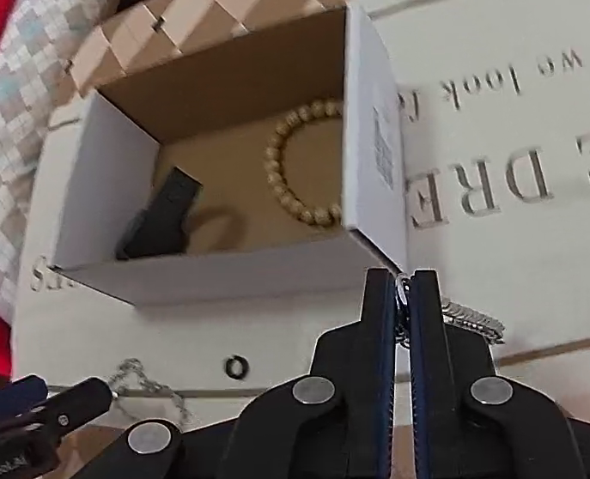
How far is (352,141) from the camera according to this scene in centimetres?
20.6

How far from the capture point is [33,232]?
16.21 inches

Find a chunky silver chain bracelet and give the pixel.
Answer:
(473,319)

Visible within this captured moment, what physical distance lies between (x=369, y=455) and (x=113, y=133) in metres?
0.30

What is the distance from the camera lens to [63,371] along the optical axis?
1.127 feet

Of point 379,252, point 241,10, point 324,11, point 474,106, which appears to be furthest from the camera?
point 241,10

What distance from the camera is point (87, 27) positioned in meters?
0.57

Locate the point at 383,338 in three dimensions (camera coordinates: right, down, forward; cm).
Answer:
(1.5, 1.8, 9.4)

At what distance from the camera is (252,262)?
9.02 inches

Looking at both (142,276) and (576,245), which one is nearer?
(576,245)

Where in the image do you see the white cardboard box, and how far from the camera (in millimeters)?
(224, 283), 264 millimeters

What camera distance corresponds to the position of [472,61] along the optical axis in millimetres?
277

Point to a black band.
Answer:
(160, 223)

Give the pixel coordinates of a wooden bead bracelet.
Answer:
[301,167]

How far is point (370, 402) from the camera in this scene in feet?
0.27

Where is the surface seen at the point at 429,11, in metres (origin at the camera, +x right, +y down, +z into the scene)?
(0.082, -0.142, 0.302)

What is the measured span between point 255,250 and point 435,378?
138 mm

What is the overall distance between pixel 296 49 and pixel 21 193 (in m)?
0.35

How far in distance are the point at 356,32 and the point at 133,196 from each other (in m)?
0.19

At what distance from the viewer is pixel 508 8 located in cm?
27.7

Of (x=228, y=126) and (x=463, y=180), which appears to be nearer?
(x=463, y=180)
